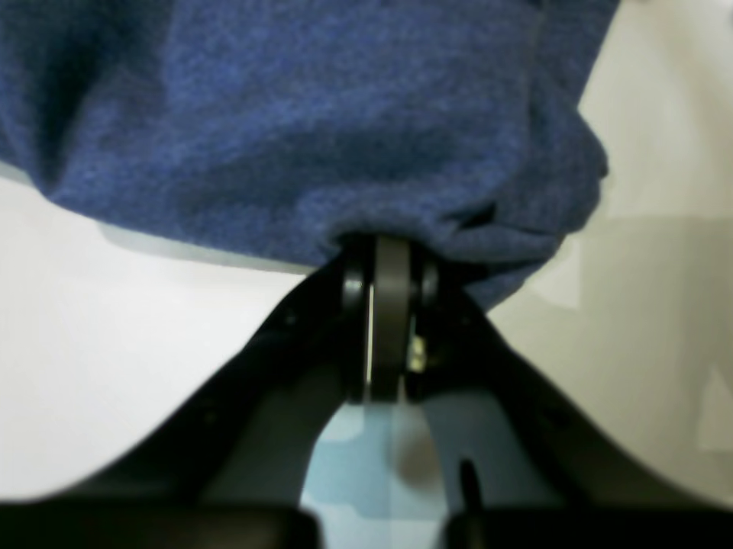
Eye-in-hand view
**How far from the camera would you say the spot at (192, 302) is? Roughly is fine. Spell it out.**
Thirteen centimetres

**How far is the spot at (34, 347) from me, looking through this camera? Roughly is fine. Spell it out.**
Thirteen centimetres

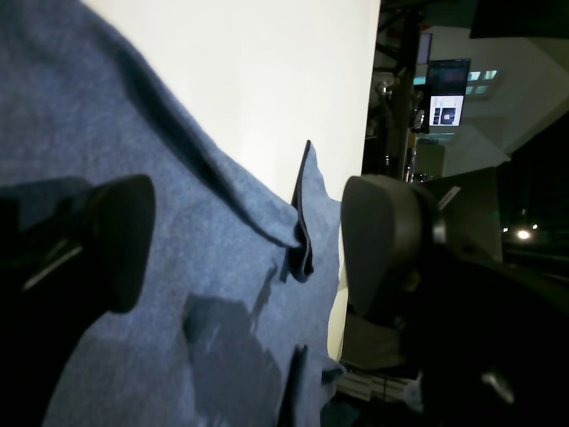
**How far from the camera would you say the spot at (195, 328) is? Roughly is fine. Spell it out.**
Nineteen centimetres

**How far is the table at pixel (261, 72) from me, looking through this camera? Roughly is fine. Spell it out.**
Twenty-five centimetres

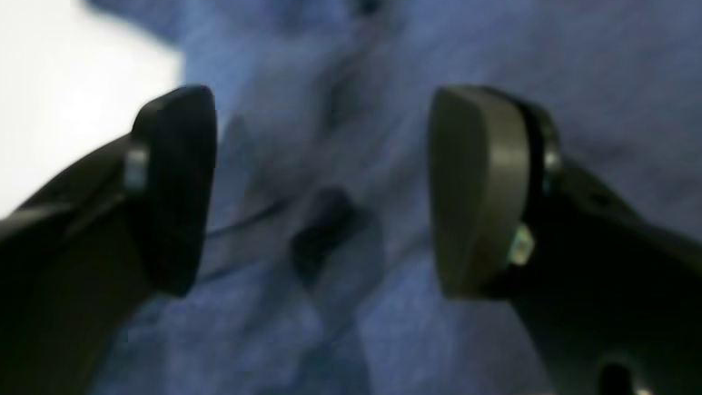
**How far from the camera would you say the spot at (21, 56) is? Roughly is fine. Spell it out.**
Seventeen centimetres

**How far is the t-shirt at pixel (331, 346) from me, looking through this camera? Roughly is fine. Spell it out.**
Seventeen centimetres

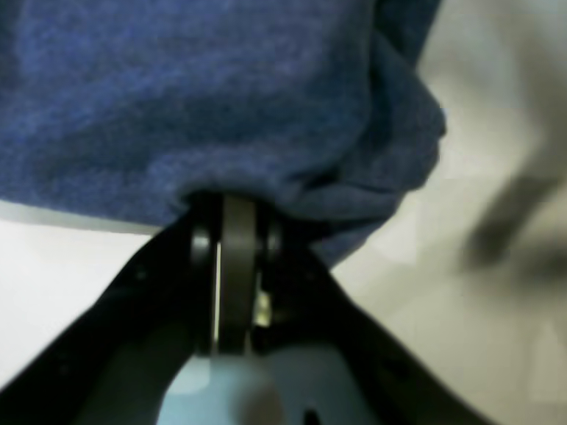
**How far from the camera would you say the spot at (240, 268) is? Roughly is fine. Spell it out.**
Nine centimetres

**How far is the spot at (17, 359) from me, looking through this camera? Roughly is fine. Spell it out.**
Eleven centimetres

